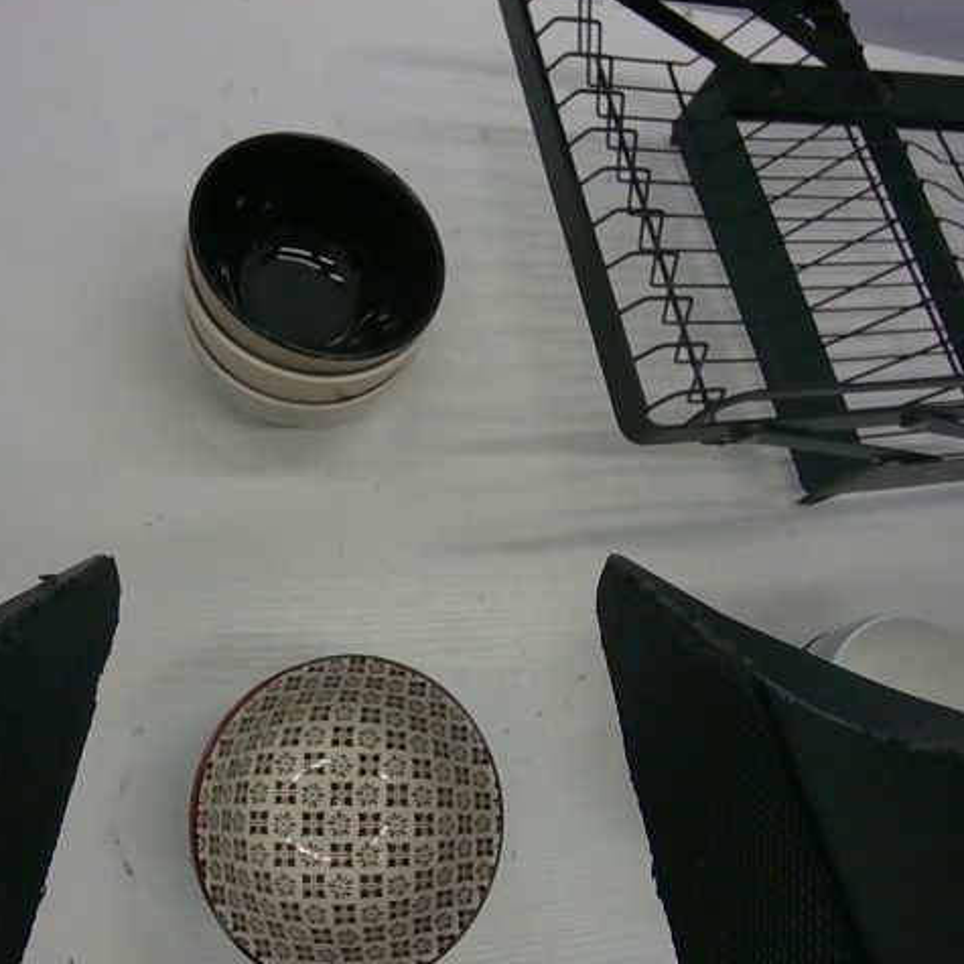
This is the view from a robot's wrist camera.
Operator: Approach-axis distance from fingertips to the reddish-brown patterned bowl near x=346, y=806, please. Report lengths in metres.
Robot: 0.041 metres more.
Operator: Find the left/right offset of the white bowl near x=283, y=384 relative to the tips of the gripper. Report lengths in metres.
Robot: Roughly 0.037 metres to the left.
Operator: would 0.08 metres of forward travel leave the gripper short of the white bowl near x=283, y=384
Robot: yes
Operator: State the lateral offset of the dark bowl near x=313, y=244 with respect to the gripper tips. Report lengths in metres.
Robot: Probably 0.028 metres to the left.
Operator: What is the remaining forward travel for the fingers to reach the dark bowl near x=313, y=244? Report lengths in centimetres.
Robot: 25.7 centimetres from the fingertips.
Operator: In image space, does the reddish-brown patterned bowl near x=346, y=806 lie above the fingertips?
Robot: No.
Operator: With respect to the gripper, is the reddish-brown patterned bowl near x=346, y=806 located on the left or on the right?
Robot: left
